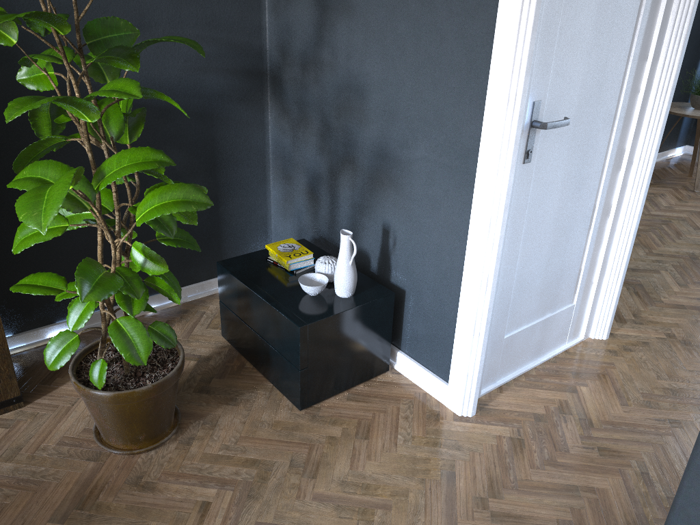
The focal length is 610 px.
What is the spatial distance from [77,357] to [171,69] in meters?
1.29

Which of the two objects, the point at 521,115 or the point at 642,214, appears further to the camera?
the point at 642,214

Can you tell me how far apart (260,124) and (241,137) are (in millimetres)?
116

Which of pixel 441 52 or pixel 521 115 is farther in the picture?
pixel 441 52

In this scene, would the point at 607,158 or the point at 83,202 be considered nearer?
the point at 83,202

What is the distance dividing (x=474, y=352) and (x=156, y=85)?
1.72 meters

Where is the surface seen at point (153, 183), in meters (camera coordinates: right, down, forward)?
(-0.89, -0.40, 2.75)

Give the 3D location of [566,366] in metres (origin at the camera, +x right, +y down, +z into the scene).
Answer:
(0.96, 0.42, 2.68)

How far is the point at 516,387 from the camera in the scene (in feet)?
8.31

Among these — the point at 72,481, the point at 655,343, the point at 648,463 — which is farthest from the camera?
the point at 655,343

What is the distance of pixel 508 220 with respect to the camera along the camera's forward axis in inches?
83.3

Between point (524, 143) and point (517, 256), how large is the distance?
17.3 inches

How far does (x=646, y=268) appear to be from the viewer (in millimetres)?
3604

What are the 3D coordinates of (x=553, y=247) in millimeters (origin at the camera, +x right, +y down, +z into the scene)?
(814, -100, 2426)

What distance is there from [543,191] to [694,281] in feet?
5.95

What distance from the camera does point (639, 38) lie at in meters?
2.22

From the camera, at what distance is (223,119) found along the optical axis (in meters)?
2.84

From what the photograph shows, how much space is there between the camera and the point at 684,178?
17.3 ft

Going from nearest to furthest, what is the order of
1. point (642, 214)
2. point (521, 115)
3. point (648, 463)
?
1. point (521, 115)
2. point (648, 463)
3. point (642, 214)

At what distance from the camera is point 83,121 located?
1.74m

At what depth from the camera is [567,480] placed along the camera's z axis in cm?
208

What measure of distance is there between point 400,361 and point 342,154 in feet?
3.01

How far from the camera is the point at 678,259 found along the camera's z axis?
3.74 meters
